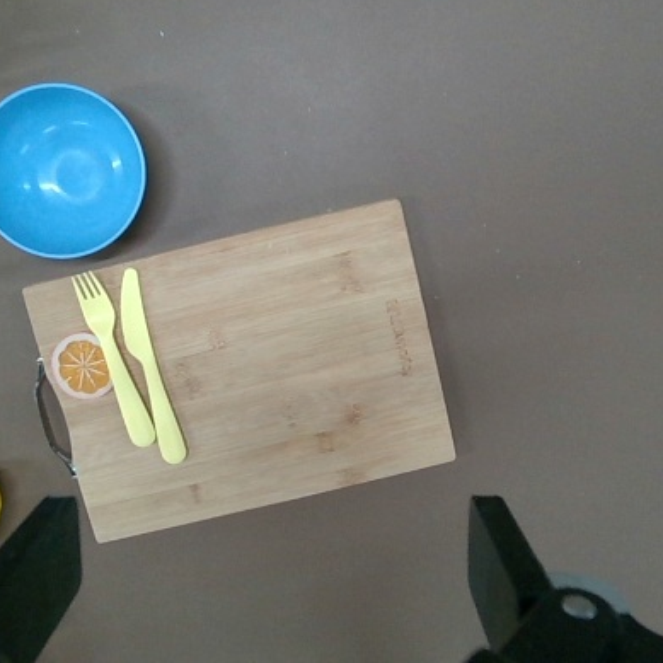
* **the cutting board at (290, 329) forward offset from fingertips along the approach axis:** 40.1cm.
* **L/R offset from the fingertips to the orange at (79, 365):** Left by 19.3cm.
* **the orange at (79, 365) camera distance:** 56.1cm.
